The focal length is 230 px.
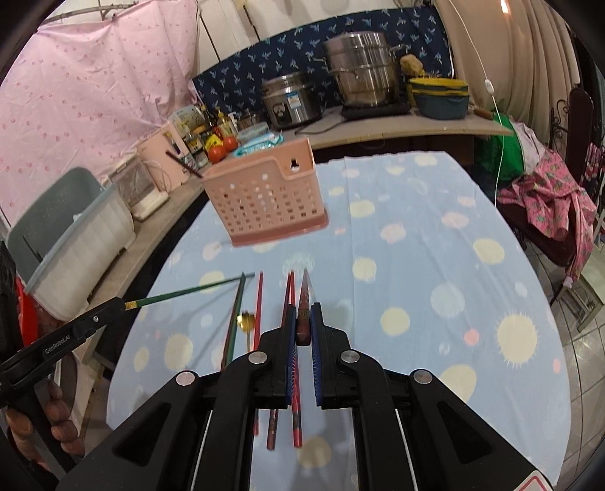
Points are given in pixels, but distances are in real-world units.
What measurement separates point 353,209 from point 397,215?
8.4 centimetres

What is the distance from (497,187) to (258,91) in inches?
50.83

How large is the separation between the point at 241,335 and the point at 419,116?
90.9 cm

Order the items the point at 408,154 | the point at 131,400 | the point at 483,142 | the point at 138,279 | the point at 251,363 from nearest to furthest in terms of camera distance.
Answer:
the point at 251,363 < the point at 131,400 < the point at 138,279 < the point at 408,154 < the point at 483,142

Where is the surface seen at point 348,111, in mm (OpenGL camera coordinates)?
(174, 560, -786)

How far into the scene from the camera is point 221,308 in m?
0.33

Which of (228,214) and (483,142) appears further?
(483,142)

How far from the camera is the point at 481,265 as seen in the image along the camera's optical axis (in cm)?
24.8

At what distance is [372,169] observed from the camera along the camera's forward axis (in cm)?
51.0

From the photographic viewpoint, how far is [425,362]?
198mm

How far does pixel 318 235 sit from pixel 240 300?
0.16m

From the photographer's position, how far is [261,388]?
0.211 ft

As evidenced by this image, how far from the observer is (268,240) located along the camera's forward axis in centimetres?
41.3

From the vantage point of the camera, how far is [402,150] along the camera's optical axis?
73.7 centimetres

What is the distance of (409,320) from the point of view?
23.7cm

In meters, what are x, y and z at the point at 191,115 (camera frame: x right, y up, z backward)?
(-0.661, 0.812, -1.081)

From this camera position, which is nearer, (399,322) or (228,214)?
(399,322)
